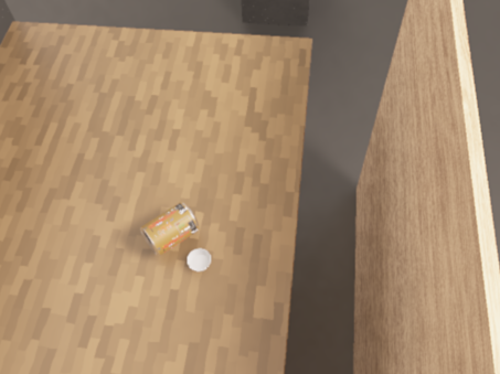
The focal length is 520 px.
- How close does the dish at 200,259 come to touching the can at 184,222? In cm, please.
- 3.2 cm
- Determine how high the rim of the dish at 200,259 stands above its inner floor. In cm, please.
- 1.6 cm
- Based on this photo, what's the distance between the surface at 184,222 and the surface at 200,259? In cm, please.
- 9.2 cm
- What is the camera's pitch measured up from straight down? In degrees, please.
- 32 degrees
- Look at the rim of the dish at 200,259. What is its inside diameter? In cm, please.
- 4.8 cm
